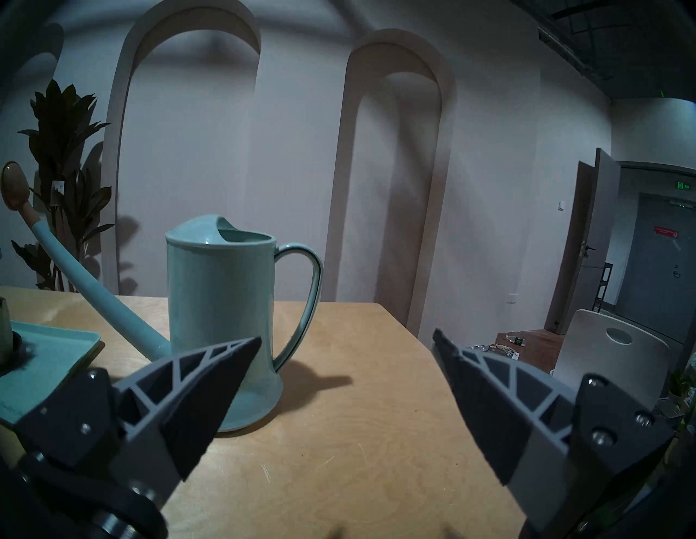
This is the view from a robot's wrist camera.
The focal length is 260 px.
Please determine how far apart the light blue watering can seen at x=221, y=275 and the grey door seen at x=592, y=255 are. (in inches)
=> Looks like 139.4 in.
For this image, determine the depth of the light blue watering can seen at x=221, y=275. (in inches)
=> It's about 8.9 in away.
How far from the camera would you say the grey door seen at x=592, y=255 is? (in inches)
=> 95.8 in from the camera.
